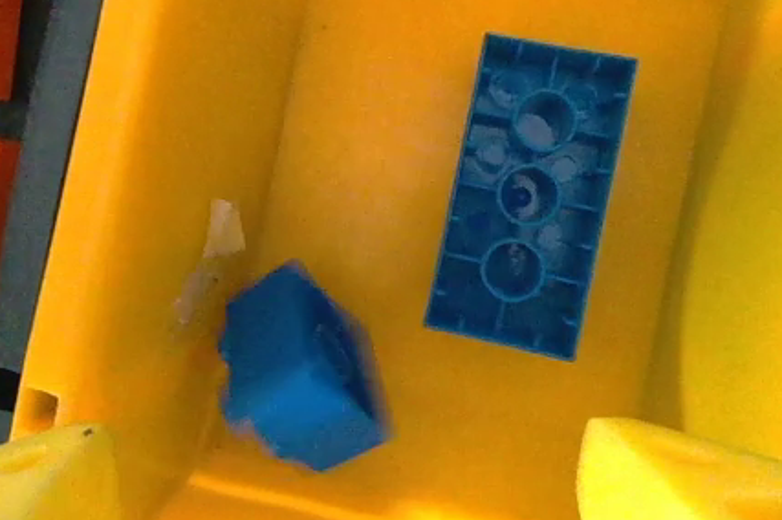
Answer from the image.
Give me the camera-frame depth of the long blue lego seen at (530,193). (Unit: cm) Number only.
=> 15.1
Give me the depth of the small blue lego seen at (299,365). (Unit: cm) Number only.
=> 14.0
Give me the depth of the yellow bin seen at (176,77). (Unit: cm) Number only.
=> 12.0
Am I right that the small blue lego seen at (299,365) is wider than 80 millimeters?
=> nope
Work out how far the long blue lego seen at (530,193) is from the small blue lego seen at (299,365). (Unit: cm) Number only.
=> 5.9
